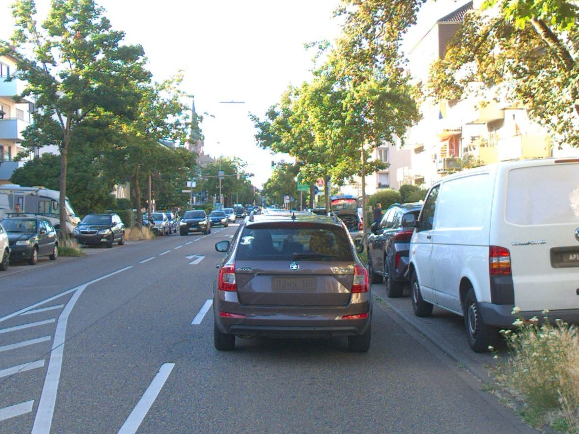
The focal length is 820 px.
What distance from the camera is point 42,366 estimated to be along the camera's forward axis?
807 cm

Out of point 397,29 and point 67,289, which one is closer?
point 67,289

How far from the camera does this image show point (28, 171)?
51.5 metres

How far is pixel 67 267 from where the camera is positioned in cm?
2408

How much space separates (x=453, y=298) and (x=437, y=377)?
7.50 ft

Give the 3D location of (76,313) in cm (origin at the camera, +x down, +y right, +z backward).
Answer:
(138, -319, -1224)

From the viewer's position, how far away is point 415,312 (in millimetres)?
12245

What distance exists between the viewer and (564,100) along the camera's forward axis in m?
15.1

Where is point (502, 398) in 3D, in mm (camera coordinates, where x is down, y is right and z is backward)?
(1459, 1790, -6895)

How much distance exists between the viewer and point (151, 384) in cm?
721

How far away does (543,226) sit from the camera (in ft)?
26.6

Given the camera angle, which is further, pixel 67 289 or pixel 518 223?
pixel 67 289

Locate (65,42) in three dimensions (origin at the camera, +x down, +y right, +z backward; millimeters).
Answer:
(-5959, -8006, -29126)

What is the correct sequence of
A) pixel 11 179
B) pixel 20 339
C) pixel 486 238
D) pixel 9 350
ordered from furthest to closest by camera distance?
pixel 11 179 > pixel 20 339 > pixel 9 350 > pixel 486 238

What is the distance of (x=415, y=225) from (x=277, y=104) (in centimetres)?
4424

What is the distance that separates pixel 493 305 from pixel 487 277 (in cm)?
29

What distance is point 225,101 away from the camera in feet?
171

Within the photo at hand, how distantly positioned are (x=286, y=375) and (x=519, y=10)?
4000mm

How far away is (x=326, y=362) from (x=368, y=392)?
4.73 ft

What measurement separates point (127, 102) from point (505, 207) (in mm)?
20727

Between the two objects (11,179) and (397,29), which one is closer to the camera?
(397,29)

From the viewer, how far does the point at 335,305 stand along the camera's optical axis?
8.08m

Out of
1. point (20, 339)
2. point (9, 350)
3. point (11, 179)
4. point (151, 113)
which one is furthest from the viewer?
point (11, 179)
